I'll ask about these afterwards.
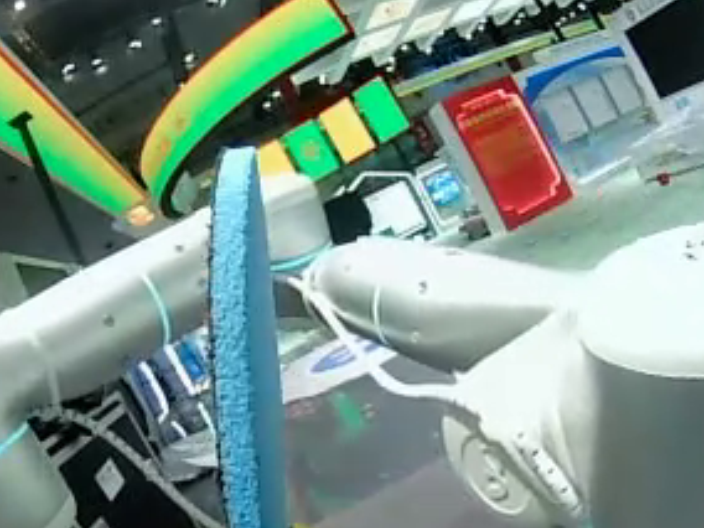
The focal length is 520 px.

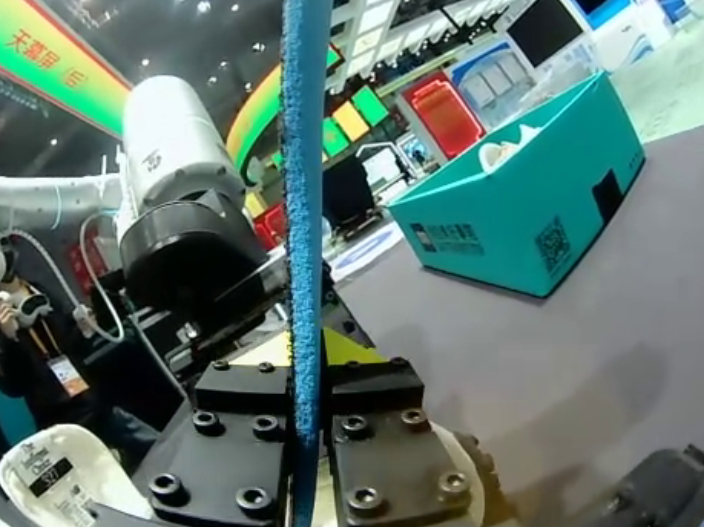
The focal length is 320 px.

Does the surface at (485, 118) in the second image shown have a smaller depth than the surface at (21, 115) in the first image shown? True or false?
False

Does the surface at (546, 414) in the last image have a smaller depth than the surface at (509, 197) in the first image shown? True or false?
True

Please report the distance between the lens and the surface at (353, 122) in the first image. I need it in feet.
About 27.2 feet

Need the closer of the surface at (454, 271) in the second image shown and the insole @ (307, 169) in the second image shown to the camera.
The insole @ (307, 169) in the second image shown

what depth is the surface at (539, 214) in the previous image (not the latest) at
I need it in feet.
About 25.6 feet

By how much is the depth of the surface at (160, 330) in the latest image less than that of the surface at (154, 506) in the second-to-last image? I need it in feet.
1.3 feet

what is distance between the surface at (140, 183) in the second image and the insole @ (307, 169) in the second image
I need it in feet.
About 0.7 feet

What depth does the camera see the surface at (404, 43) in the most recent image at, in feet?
About 24.3 feet

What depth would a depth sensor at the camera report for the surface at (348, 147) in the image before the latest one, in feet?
About 27.2 feet

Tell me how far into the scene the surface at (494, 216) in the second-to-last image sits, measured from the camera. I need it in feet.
About 25.8 feet

